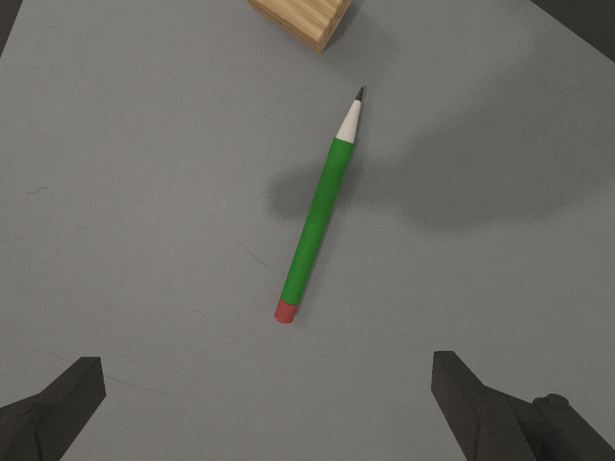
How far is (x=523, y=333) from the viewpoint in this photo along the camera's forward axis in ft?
0.81

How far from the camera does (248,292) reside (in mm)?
251

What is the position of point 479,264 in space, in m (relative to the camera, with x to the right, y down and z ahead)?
(0.099, 0.020, 0.237)

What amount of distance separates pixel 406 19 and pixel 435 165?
7.5 cm

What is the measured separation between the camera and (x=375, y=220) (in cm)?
23.5

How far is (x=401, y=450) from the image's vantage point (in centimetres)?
27.1

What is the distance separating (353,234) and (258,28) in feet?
0.40

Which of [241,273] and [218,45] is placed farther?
[241,273]

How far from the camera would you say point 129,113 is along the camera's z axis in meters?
0.23

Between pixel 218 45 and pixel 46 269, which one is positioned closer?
pixel 218 45

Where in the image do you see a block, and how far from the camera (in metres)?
(302, 5), 0.182 metres

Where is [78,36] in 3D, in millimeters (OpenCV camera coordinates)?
(-123, -104, 221)

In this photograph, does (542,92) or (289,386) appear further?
(289,386)

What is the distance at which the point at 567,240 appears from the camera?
0.756 ft

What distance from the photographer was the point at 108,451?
287mm

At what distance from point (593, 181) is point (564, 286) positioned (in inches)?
2.36

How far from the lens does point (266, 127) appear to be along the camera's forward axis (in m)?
0.23

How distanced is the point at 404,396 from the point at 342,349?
0.05 meters

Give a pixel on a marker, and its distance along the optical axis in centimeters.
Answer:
(319, 214), 22.4 centimeters
